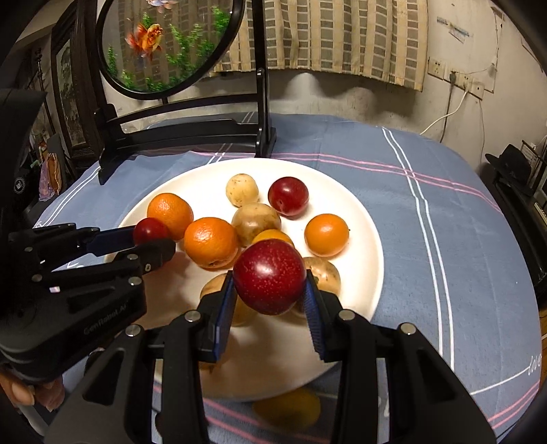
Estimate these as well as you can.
Prompt: distance camera the pale matte brown fruits located at (256, 220)
Response: 179 mm

Prompt: Tell me the distance from the viewpoint to the larger speckled dark-red plum located at (269, 276).
Response: 94 mm

Prompt: If you measured from the camera, would the point at (433, 153) or the point at (276, 386) be closer?
Response: the point at (276, 386)

Prompt: As seen in the photo, which lies farther from the camera: the point at (307, 301) or the point at (257, 72)?
Response: the point at (257, 72)

Prompt: How far into the scene is the point at (241, 292), counting from the camera?
Response: 98 mm

Prompt: What distance separates the point at (339, 84) from the camera?
Response: 708 mm

Prompt: need distance the larger speckled dark-red plum located at (269, 276) to the pale matte brown fruits located at (256, 220)
Response: 90 mm

